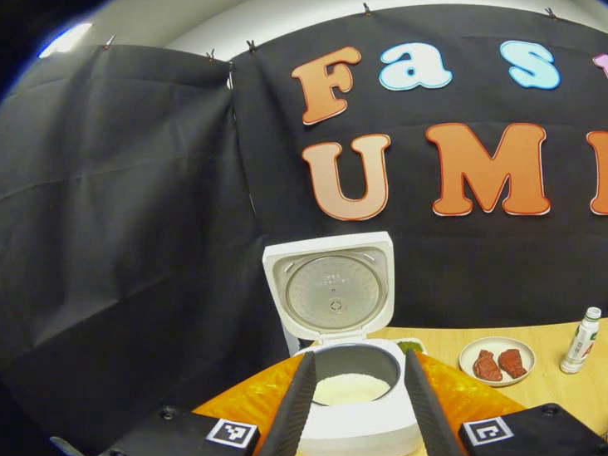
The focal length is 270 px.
What distance is pixel (565, 276) from the camera at?

46.8 cm.

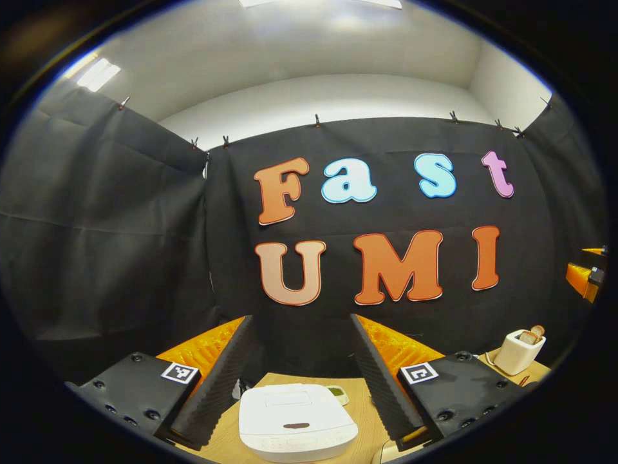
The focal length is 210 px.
What distance is pixel (429, 329) from the camera at?

63.0 cm.

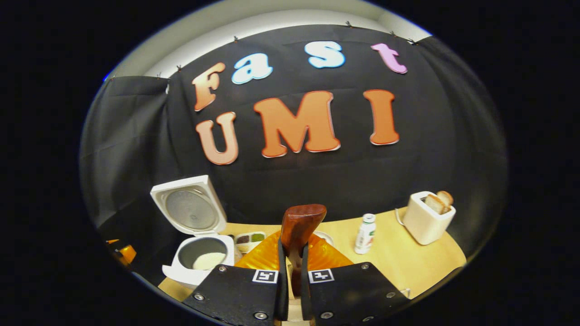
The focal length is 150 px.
What distance is pixel (214, 220) from the camera at?

39.4 cm.

